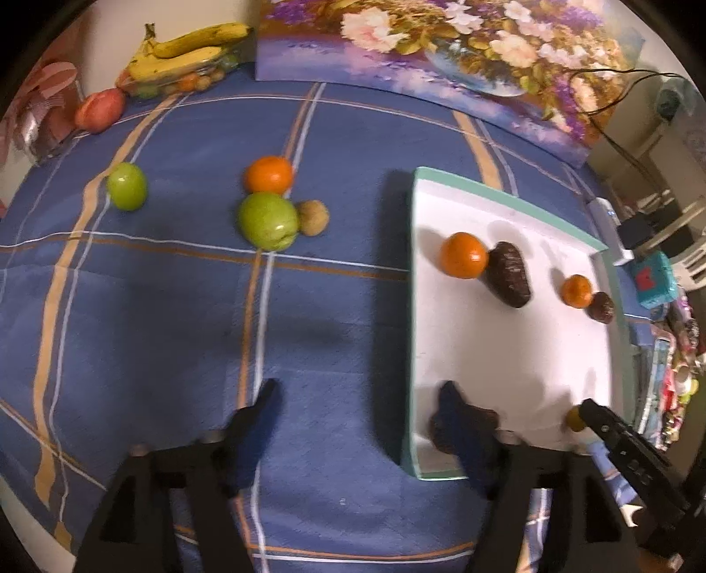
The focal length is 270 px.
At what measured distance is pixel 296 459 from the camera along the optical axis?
144 millimetres

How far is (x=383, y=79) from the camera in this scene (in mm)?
273

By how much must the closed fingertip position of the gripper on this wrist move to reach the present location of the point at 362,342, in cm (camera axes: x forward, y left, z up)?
(4.6, -0.4, 1.3)

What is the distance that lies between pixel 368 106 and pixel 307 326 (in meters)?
0.281

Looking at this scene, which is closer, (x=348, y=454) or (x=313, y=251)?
(x=348, y=454)

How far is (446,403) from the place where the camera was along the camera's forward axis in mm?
97

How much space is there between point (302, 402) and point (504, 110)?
1.537 feet

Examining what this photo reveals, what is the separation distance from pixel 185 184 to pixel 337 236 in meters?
0.152

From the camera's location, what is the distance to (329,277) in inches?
7.34

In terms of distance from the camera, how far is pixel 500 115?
29.7 centimetres

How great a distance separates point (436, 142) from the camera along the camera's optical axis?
25.5 cm

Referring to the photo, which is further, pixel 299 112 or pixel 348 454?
pixel 299 112

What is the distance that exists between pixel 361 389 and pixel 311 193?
156mm

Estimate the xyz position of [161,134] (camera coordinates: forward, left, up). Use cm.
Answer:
(20.5, 23.0, 20.7)

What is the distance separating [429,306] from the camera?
190mm

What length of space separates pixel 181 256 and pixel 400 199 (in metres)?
0.185

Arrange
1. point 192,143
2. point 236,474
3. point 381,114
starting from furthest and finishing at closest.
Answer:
point 381,114 > point 192,143 > point 236,474

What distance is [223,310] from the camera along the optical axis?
166 millimetres

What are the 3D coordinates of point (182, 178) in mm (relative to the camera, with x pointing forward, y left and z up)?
(191, 162, 122)

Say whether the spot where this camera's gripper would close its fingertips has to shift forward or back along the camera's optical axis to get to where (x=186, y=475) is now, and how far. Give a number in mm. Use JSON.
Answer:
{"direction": "back", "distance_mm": 77}

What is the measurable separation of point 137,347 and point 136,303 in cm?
3.4

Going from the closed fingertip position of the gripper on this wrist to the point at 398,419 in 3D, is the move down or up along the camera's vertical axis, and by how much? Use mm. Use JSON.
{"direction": "down", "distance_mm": 36}

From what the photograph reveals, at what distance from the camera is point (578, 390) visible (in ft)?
0.634

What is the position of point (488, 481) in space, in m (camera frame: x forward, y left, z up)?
(0.060, -0.038, -0.050)

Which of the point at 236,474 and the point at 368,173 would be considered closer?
the point at 236,474

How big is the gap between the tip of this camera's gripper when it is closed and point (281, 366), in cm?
5.7

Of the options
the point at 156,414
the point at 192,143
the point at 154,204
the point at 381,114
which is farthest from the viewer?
the point at 381,114
